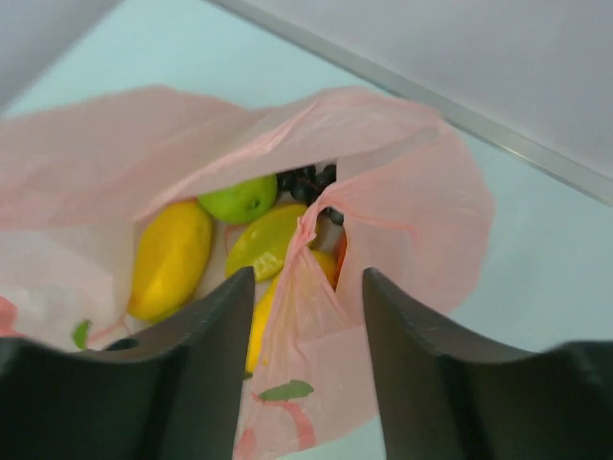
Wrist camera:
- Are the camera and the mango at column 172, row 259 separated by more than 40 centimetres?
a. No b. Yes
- a.
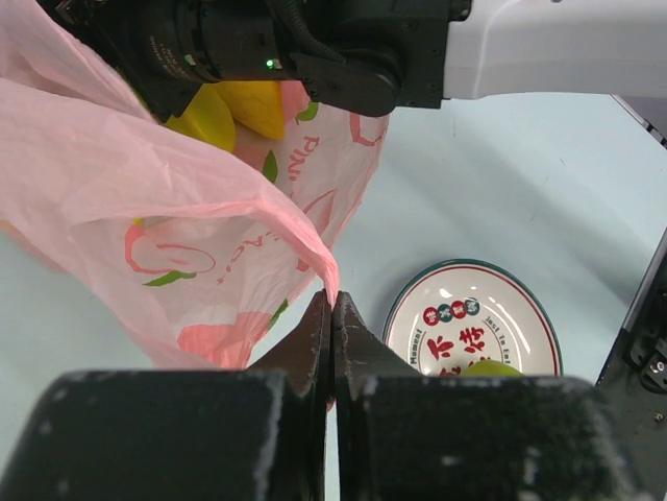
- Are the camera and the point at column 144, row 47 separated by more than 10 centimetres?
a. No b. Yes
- b.
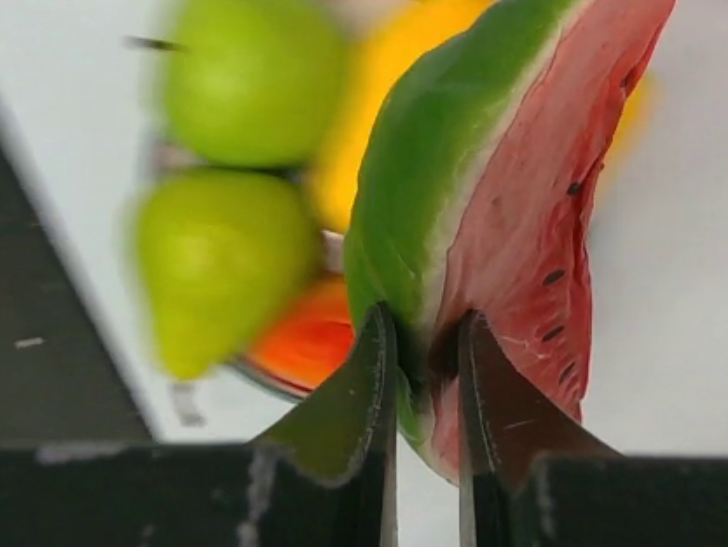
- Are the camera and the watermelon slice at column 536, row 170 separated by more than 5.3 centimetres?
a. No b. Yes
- b.
